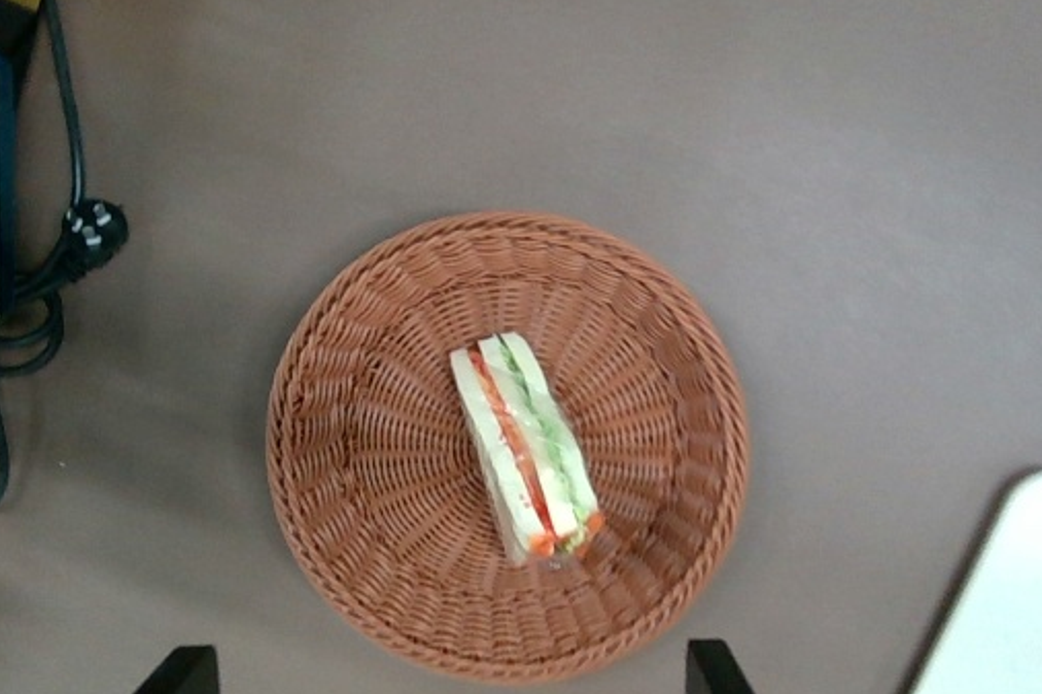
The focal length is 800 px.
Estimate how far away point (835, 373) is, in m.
0.528
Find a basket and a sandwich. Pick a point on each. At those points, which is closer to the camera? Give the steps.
Basket: pixel (379, 501), depth ≈ 53.1 cm
Sandwich: pixel (532, 460), depth ≈ 43.4 cm
Comparison: 43.4 < 53.1
Closer: sandwich
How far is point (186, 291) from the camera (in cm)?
52.3
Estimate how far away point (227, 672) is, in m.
0.572
